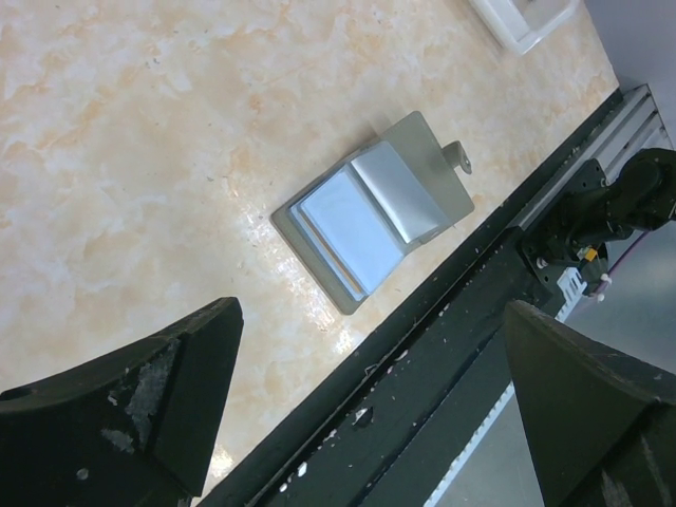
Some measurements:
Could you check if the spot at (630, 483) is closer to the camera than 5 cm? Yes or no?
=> No
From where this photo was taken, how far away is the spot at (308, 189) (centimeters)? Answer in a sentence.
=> The camera sees the spot at (308, 189) at a depth of 37.3 cm.
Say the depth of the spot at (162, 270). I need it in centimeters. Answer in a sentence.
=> The spot at (162, 270) is at a depth of 31.7 cm.
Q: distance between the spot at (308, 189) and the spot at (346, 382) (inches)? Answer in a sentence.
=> Measured in 3D, the distance from the spot at (308, 189) to the spot at (346, 382) is 6.4 in.
